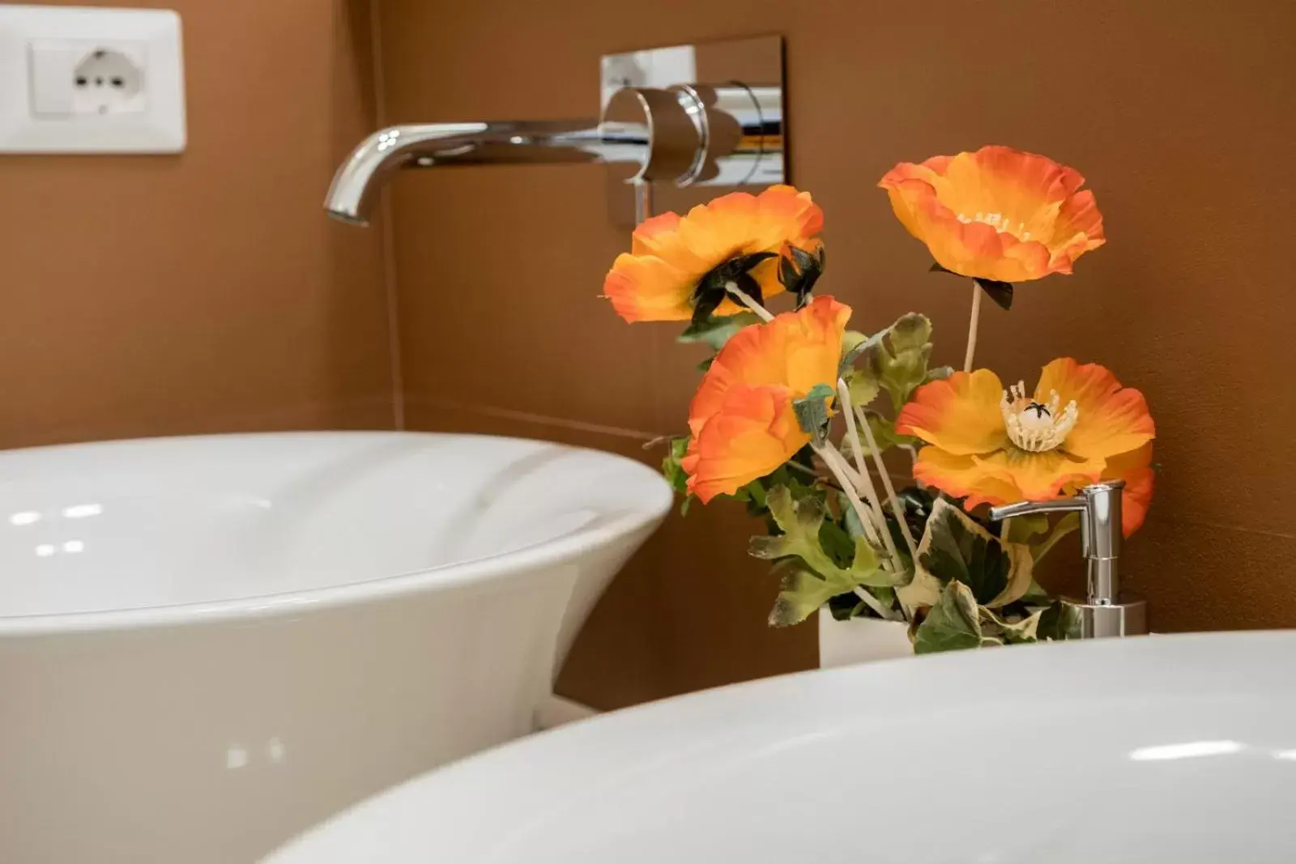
From the viewpoint of this photo, the chrome soap dispenser located at (x=1097, y=559) is 85.4 cm away.
The white planter located at (x=861, y=640) is at a depth of 89.7 cm.
The camera sees the curved faucet spout located at (x=475, y=151) at a depth of 110.5 cm.
Between the spot at (x=54, y=271) and the spot at (x=965, y=55), the object deeper in the scene is the spot at (x=54, y=271).
The spot at (x=719, y=154) sits 113.7 cm from the camera.
The spot at (x=972, y=98) has a depth from the camera of 103.9 cm.
